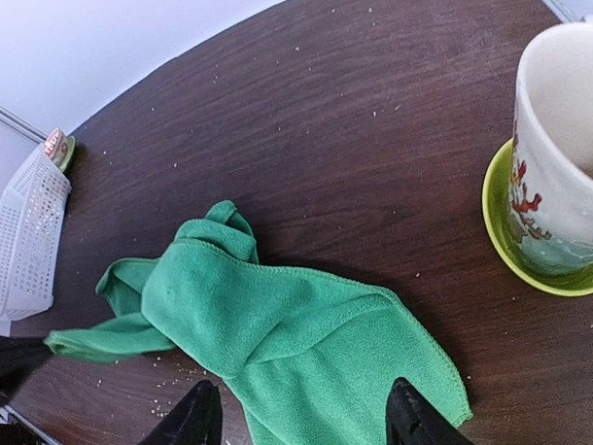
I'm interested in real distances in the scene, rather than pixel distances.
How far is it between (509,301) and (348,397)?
135mm

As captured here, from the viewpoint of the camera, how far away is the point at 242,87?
415 mm

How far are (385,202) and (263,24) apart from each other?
38.1 centimetres

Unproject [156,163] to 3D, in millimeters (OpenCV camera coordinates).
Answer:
(-203, -85, 442)

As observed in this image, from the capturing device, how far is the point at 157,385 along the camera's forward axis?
30.1cm

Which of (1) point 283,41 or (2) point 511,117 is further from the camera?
(1) point 283,41

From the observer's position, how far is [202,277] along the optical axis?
0.235m

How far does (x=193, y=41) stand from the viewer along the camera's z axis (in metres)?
0.555

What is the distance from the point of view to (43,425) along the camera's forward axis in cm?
37.7

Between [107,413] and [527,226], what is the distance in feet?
1.524

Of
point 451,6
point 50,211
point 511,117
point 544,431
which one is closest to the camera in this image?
point 544,431

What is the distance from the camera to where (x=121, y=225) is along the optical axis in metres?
0.430

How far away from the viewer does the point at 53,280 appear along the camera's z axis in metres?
0.486

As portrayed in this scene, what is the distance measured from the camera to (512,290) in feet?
0.642

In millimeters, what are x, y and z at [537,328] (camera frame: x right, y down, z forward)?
(166, 74, 178)

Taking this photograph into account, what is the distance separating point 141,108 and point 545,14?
64.8 centimetres

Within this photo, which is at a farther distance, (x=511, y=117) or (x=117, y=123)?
(x=117, y=123)

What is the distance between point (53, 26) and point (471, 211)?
0.782 metres

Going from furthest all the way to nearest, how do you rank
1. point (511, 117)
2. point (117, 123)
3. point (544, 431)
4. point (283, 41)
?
point (117, 123), point (283, 41), point (511, 117), point (544, 431)

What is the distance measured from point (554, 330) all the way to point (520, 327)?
2.7 cm

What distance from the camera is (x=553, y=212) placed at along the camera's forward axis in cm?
10.5

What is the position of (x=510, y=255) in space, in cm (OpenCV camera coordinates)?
(13.7, 2.1, 17.9)

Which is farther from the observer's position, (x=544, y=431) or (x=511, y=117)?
(x=511, y=117)
